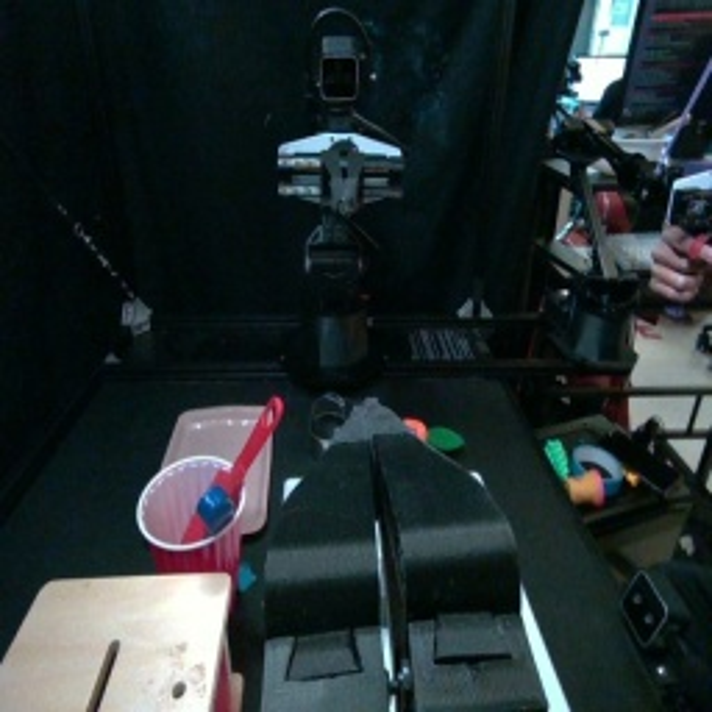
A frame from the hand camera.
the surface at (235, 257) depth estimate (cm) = 90.3
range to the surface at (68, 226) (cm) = 69.7
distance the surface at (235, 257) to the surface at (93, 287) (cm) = 26.6
